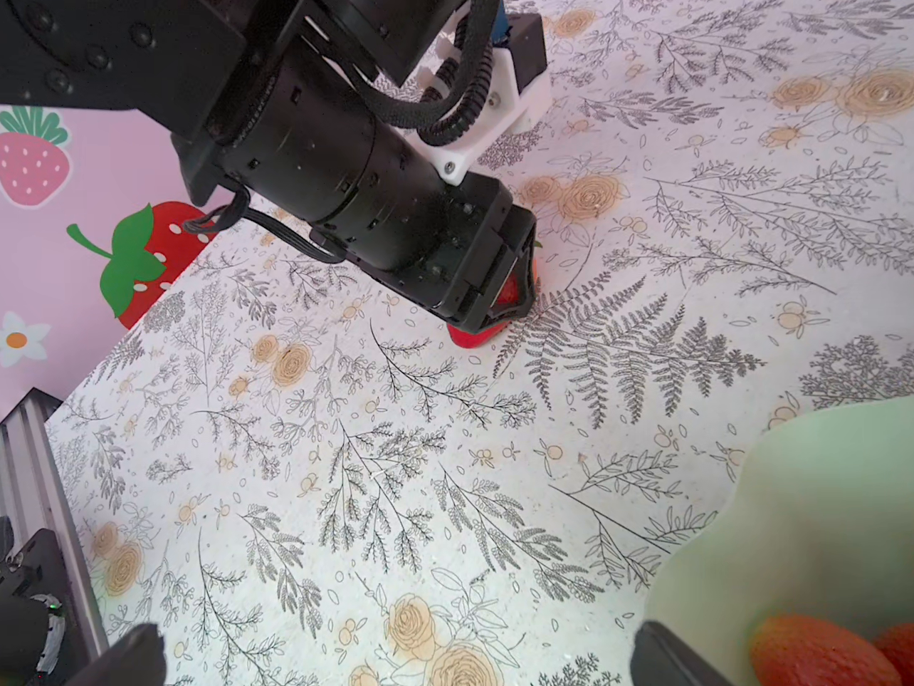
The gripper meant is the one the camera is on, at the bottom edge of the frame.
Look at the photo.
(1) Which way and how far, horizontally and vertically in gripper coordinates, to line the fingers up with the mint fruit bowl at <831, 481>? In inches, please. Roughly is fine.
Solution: 6 to the right, 1 down
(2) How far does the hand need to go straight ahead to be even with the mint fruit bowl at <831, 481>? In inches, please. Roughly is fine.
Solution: 3
